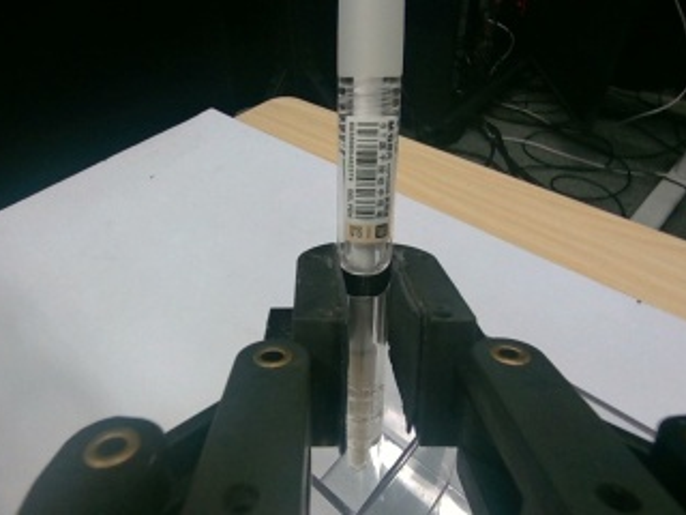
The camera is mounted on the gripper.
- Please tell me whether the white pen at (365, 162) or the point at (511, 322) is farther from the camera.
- I'd go with the point at (511, 322).
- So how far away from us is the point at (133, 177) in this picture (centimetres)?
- Approximately 38 cm.
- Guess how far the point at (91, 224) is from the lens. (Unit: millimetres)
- Close to 340 mm.
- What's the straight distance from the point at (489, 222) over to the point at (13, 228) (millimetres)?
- 358 mm or so.
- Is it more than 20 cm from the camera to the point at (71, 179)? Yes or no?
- Yes
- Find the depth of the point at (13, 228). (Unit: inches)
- It's roughly 13 in from the lens.
